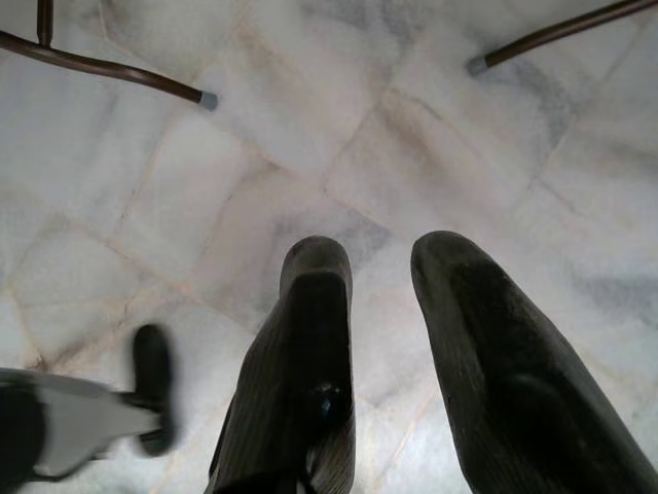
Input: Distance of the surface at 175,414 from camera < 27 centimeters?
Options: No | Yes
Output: No
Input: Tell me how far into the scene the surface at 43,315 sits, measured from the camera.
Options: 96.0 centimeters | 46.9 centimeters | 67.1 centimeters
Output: 67.1 centimeters
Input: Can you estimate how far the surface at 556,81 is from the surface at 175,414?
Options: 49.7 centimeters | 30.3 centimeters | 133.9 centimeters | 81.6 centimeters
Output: 81.6 centimeters
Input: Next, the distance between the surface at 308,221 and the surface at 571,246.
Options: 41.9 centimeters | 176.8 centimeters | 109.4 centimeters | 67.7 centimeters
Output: 41.9 centimeters
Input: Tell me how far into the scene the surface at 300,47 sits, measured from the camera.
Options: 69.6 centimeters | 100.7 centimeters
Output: 69.6 centimeters
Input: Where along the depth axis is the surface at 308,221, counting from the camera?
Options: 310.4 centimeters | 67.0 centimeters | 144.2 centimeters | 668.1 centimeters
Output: 67.0 centimeters
